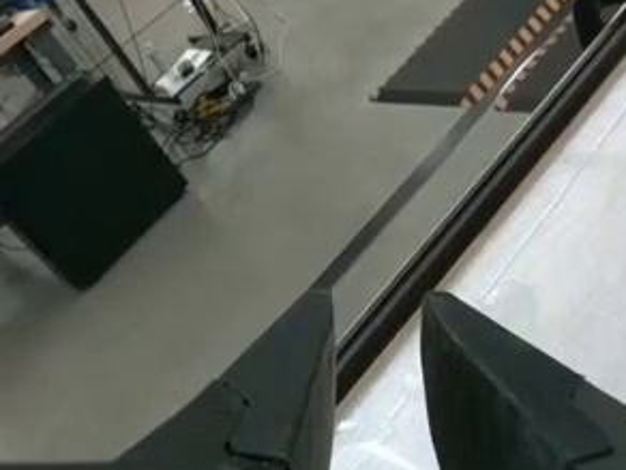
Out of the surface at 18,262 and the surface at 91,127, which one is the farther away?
surface at 18,262
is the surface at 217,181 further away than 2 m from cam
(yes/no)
yes
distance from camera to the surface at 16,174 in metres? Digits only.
2.3
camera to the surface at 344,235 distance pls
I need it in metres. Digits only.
2.1
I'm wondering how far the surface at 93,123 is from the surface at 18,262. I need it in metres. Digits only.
0.9
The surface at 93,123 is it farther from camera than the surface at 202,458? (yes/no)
yes
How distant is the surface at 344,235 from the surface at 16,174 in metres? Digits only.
1.1
